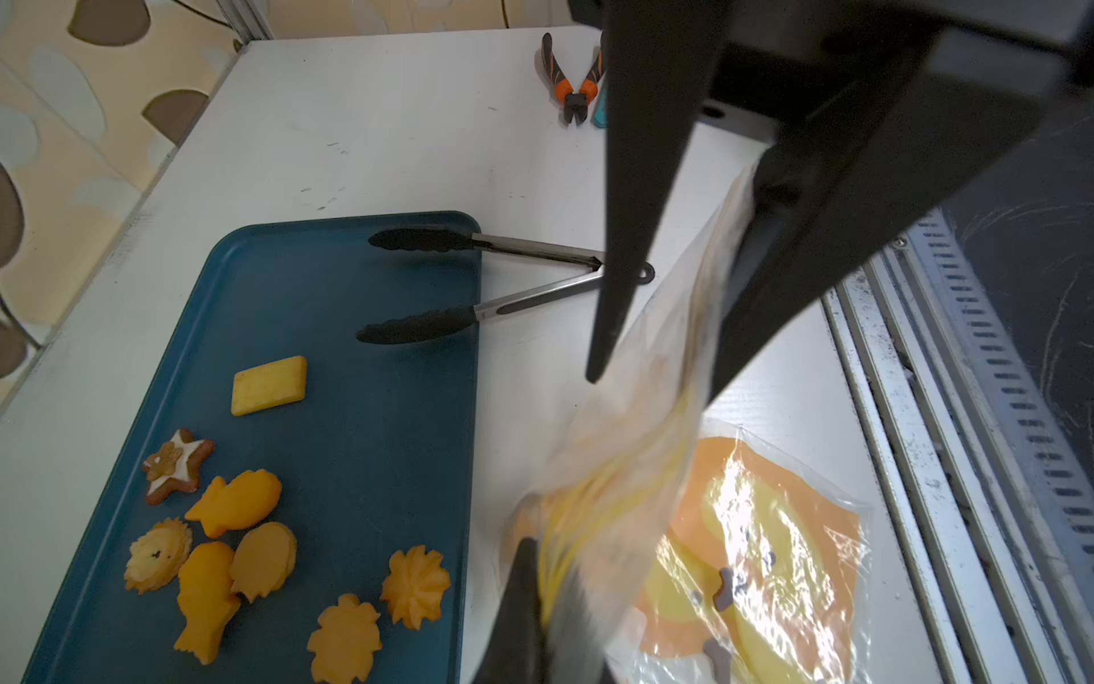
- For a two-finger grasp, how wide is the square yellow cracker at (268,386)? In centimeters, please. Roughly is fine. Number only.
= 3
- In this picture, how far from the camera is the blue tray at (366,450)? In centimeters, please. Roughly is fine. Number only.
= 28
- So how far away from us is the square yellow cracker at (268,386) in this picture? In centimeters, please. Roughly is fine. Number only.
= 30
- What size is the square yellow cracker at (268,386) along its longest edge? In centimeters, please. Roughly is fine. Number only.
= 6
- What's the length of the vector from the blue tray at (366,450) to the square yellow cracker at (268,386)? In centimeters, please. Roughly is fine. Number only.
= 10
